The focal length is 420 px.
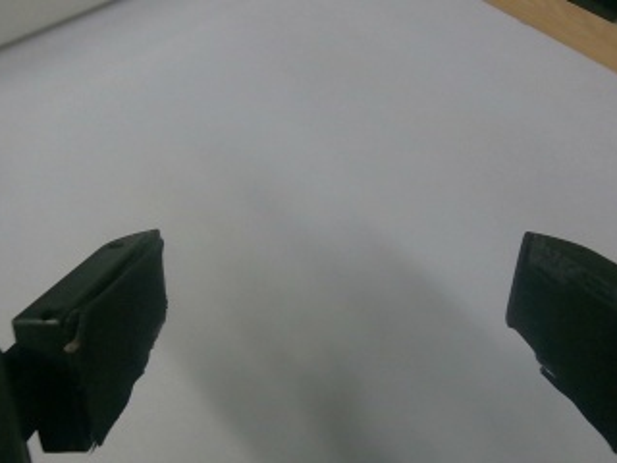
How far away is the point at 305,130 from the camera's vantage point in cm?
26.2

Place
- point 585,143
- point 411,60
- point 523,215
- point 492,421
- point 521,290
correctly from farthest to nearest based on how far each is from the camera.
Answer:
point 411,60 → point 585,143 → point 523,215 → point 492,421 → point 521,290

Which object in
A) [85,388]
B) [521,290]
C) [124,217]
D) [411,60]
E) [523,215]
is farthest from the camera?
[411,60]

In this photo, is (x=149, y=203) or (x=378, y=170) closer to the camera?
(x=149, y=203)

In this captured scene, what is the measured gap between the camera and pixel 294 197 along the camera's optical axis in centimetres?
23.6

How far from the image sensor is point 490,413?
187mm

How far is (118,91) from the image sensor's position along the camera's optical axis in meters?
0.267

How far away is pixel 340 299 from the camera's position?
0.208m

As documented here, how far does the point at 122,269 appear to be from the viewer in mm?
75

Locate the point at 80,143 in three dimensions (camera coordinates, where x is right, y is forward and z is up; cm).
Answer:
(-13.6, 24.4, 5.2)

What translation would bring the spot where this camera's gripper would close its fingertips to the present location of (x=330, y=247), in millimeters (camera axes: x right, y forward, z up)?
(7, 110, -2)

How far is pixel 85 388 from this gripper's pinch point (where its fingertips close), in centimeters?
6.6

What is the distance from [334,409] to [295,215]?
10.1 cm

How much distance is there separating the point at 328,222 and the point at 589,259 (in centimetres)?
15.8

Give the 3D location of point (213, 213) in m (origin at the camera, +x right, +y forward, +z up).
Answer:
(-0.052, 0.227, 0.010)

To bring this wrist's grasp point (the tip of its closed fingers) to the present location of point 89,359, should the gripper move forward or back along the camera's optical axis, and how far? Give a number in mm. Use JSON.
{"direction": "back", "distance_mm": 49}

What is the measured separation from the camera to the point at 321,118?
0.268m

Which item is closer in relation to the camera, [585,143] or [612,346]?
[612,346]

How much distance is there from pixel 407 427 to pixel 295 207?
0.121m

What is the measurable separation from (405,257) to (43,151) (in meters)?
0.216

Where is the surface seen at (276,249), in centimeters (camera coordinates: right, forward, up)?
(-1.7, 21.9, -1.0)

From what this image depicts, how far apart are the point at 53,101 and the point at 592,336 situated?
298 mm

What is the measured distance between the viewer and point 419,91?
28.7 cm

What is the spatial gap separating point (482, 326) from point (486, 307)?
0.035 feet

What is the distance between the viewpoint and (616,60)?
1.136 feet

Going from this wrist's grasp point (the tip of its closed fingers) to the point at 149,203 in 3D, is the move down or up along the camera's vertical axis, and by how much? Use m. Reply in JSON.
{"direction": "up", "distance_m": 0.022}

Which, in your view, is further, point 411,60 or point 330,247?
point 411,60
